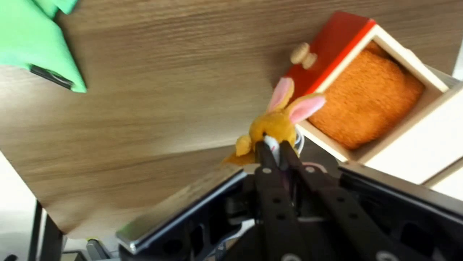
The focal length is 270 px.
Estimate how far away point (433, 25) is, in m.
0.319
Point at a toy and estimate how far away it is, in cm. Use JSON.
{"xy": [272, 129], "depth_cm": 16.9}
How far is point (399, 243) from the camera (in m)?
0.076
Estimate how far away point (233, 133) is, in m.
0.399
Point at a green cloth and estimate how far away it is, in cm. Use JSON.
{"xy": [33, 44], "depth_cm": 29.8}
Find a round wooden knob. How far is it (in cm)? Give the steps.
Location: (301, 50)
Edges: (292, 62), (306, 43)
Size in pixels = √((306 − 292)² + (62 − 43)²) = 24 px
Physical size ≈ 2.4 cm
Distance from the camera = focal length × physical size ÷ size in pixels = 270 × 2.4 ÷ 24 = 27.0 cm
